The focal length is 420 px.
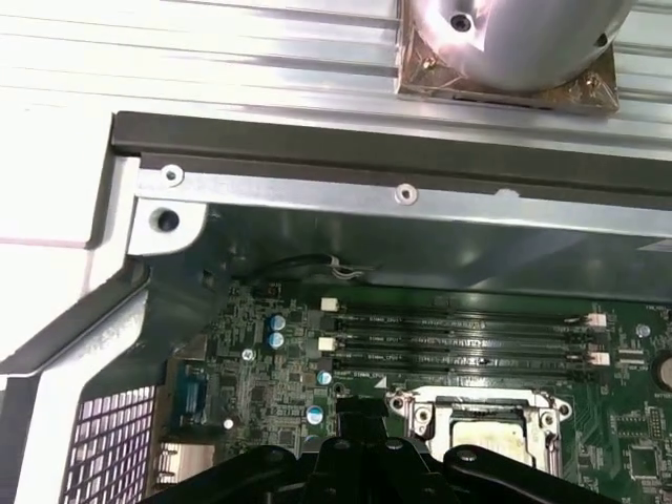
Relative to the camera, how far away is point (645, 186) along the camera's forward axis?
9.5cm

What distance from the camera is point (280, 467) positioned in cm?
10.6

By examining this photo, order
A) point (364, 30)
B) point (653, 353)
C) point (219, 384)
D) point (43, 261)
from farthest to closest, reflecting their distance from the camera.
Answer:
point (364, 30) > point (653, 353) > point (219, 384) > point (43, 261)

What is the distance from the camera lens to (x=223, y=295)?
177 millimetres

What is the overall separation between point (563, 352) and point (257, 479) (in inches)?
7.97

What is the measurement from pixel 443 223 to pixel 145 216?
0.065 meters

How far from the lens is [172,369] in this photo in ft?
0.662

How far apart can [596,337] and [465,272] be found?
9.3 cm

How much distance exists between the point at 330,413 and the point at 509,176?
6.72 inches

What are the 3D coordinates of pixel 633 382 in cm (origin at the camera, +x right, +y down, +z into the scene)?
(17.4, 7.3, 24.0)

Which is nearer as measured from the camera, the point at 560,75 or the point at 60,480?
the point at 60,480

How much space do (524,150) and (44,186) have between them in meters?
0.103

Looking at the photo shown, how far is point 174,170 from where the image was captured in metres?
0.088

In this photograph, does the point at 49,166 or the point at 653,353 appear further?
the point at 653,353

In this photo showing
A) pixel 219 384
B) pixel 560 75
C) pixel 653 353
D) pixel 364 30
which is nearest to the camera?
pixel 219 384

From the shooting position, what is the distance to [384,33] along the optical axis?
1.005 ft

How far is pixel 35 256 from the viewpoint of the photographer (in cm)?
8.2

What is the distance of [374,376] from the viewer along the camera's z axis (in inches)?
9.04

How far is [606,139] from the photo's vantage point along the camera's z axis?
301mm

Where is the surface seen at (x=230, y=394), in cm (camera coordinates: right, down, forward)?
(-5.7, 7.4, 22.2)

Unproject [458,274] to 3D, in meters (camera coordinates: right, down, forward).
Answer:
(0.061, 0.009, 0.207)

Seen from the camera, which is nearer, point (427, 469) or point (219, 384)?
point (427, 469)

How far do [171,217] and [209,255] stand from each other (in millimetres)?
58
